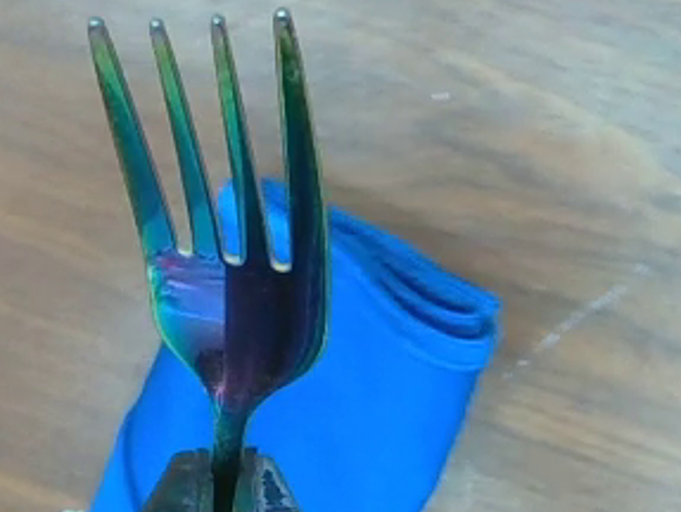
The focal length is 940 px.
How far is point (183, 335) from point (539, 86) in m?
0.150

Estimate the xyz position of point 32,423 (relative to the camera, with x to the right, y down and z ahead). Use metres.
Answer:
(-0.097, 0.052, 0.281)

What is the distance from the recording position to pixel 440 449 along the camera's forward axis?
0.243m

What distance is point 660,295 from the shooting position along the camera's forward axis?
0.244 m

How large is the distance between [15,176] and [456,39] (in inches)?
5.18

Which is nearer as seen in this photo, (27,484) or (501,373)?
(501,373)

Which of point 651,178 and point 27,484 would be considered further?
point 27,484

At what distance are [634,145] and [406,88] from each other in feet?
0.190

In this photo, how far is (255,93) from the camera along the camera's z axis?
0.846ft

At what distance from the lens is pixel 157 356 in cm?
26.0

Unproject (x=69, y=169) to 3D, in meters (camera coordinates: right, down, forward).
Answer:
(-0.079, -0.025, 0.270)

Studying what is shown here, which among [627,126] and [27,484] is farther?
[27,484]

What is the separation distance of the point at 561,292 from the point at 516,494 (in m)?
0.056

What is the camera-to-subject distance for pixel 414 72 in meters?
0.250

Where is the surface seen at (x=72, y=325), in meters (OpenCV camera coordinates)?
(-0.081, 0.021, 0.275)

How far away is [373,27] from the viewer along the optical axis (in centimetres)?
25.0

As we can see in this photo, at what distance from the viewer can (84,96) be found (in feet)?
0.875

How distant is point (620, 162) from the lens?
24.3 centimetres

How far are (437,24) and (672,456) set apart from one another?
0.126m

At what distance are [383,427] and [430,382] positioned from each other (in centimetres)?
1.8

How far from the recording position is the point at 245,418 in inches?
4.98
